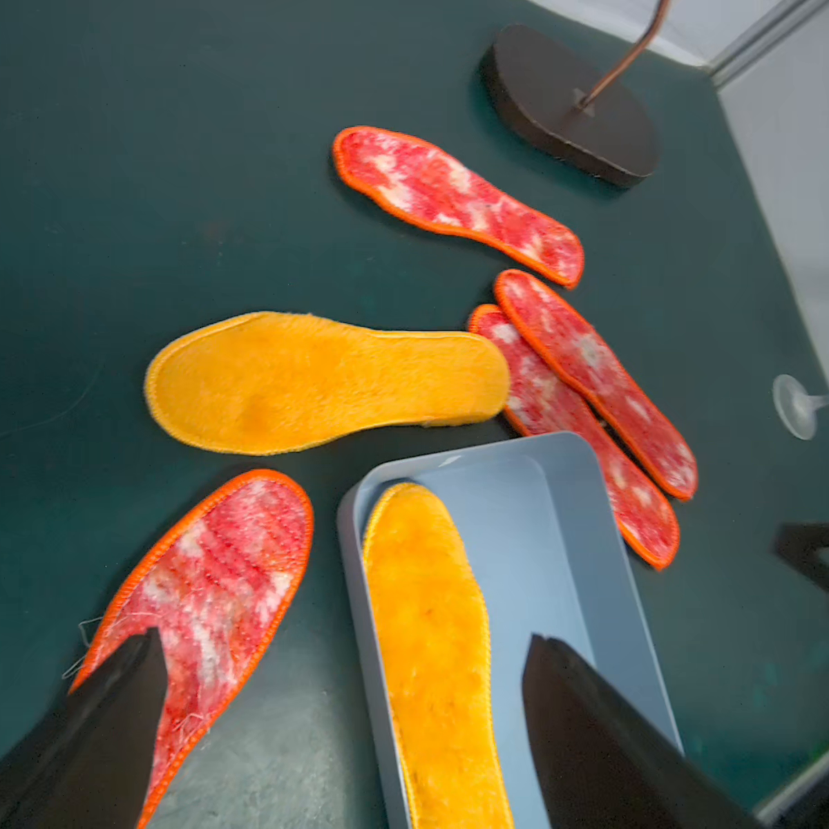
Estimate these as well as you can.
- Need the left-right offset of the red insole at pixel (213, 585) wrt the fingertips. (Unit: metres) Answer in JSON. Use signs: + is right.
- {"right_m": -0.066}
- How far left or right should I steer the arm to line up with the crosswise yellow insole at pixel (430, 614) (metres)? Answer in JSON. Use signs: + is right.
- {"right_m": 0.048}
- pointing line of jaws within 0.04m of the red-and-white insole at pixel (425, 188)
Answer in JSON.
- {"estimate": false}
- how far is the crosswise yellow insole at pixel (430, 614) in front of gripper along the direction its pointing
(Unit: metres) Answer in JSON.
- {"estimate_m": 0.123}
